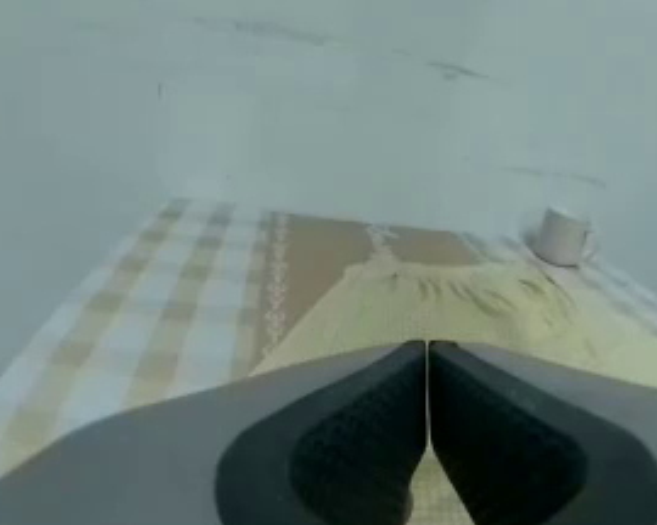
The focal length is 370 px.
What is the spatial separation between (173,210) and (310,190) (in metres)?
0.213

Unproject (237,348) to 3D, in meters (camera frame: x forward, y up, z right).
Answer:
(0.329, -0.075, -0.079)

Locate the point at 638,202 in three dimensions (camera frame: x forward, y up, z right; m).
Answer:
(0.650, 0.104, 0.708)

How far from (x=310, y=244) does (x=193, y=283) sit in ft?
0.578

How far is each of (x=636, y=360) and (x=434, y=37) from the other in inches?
21.26

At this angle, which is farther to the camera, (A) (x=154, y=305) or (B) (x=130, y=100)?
(B) (x=130, y=100)

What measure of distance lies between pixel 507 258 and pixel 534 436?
0.561 meters

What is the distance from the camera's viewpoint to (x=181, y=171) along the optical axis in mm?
578

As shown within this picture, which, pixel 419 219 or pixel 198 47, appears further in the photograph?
pixel 419 219

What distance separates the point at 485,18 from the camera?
469 millimetres

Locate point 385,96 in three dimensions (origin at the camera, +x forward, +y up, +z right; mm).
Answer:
(531, 261, 84)

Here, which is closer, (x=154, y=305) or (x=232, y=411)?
(x=232, y=411)

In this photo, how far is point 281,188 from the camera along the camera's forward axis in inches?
23.52

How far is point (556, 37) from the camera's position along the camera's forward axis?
48.0 centimetres

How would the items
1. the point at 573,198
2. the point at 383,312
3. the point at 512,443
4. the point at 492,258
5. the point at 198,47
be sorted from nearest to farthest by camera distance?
the point at 512,443 → the point at 383,312 → the point at 198,47 → the point at 492,258 → the point at 573,198

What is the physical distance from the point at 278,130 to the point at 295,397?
0.526m

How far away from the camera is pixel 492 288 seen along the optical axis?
471 mm

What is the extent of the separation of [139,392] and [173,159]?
406mm

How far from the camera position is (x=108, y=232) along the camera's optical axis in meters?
0.622

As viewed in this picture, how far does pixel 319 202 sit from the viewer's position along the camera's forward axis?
611mm

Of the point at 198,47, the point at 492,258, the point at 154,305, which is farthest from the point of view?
the point at 492,258

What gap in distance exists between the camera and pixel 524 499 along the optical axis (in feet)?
0.232

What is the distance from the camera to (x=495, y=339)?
0.369m
